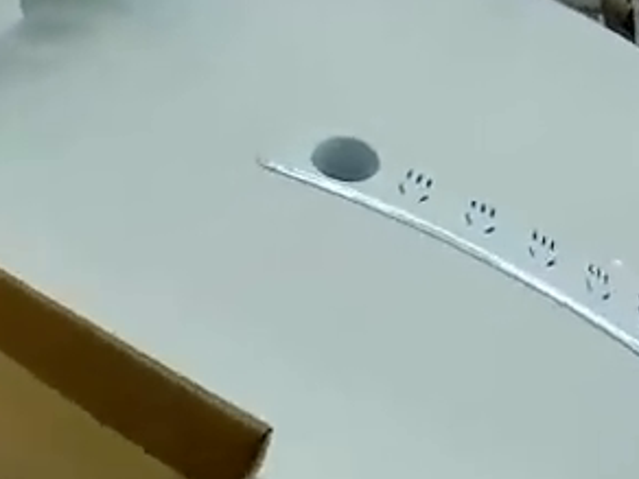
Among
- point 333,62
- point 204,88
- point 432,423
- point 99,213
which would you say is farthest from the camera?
point 333,62

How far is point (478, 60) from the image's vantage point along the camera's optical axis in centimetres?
39.6

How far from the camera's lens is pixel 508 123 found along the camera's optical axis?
1.089 feet

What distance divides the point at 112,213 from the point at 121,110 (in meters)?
0.106

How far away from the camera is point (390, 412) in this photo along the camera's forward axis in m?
0.184

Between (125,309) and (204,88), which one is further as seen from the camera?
(204,88)

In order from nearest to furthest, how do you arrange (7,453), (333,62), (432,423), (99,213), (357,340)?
(7,453) < (432,423) < (357,340) < (99,213) < (333,62)

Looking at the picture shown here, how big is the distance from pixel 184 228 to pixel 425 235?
0.422 ft

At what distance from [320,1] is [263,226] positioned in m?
0.328

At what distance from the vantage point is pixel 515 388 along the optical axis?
19.7cm

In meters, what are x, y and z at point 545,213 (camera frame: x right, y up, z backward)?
(0.148, 0.023, -0.274)

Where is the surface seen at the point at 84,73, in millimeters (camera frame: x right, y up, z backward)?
(-187, 152, -341)

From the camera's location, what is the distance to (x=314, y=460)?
0.168m

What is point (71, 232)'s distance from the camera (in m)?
0.228

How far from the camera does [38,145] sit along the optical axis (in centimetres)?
27.9

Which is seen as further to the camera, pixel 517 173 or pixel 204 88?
pixel 204 88

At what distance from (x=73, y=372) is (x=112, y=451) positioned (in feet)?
0.114

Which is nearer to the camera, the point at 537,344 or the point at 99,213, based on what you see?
the point at 537,344

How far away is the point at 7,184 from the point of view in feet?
0.828

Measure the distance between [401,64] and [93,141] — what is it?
25.0cm

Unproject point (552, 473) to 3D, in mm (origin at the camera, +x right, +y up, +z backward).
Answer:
(115, -95, -173)

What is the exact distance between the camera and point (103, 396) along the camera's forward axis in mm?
149

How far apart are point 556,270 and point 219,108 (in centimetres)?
23.7
